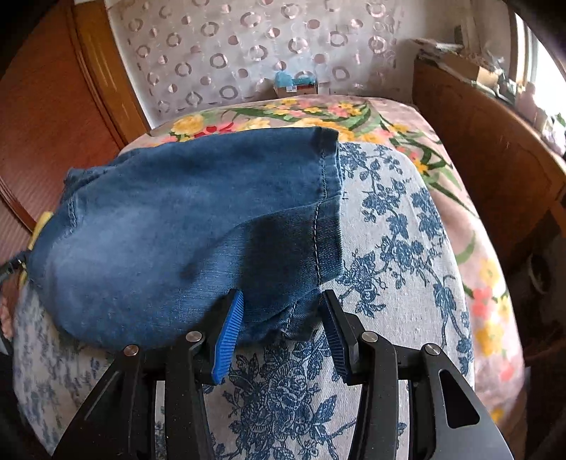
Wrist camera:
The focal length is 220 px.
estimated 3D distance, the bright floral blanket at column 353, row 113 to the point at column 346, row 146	0.793 m
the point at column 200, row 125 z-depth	0.928 m
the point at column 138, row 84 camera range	1.289 m
